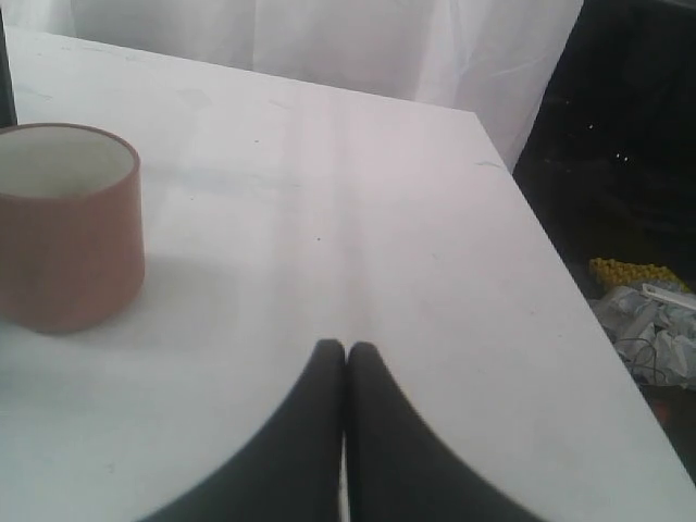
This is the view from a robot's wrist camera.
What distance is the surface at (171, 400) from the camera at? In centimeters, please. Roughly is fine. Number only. 28
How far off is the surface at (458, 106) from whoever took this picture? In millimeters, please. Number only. 774
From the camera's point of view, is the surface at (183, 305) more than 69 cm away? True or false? false
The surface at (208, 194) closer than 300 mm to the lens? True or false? false
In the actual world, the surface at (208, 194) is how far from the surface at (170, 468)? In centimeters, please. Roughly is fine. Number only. 25
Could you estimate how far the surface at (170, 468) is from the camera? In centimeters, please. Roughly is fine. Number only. 25
